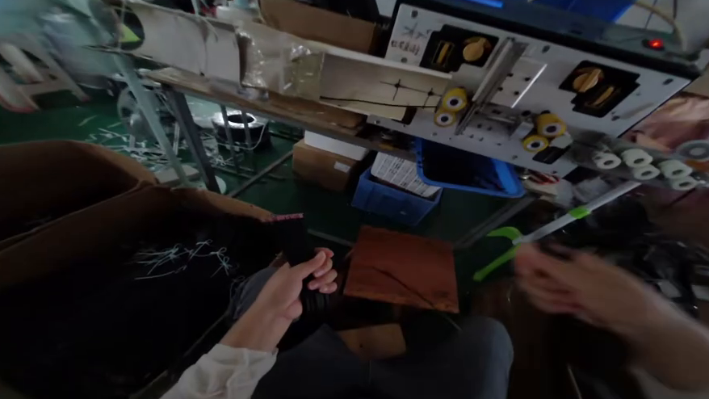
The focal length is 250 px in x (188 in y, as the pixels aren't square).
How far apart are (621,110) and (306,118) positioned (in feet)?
1.95

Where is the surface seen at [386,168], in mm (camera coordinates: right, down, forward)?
(147, -185, 1130)

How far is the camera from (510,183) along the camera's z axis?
514 millimetres

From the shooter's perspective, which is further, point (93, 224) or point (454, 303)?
point (93, 224)

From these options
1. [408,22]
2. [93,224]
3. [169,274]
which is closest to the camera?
[408,22]

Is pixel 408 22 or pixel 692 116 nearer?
pixel 408 22

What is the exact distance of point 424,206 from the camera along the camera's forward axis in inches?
50.06

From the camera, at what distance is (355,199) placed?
4.456 ft

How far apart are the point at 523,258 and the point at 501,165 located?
0.42 meters

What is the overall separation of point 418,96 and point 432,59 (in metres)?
0.07

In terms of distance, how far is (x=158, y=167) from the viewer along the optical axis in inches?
59.29

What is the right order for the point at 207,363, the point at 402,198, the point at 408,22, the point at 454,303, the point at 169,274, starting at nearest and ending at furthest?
1. the point at 207,363
2. the point at 408,22
3. the point at 454,303
4. the point at 169,274
5. the point at 402,198

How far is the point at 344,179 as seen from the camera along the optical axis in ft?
4.41

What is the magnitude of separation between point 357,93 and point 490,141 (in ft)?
0.92

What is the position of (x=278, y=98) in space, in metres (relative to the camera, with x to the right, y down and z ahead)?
(-0.182, -0.327, 0.635)

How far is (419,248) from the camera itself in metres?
0.65

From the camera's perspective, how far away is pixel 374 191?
4.271ft

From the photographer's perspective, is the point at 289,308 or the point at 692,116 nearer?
the point at 289,308

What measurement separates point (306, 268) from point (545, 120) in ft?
1.48

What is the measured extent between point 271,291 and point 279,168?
1374 millimetres

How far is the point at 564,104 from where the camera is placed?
38.1cm

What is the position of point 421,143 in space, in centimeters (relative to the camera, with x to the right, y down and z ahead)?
(15.8, -17.4, 57.6)

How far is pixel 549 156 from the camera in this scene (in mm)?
458
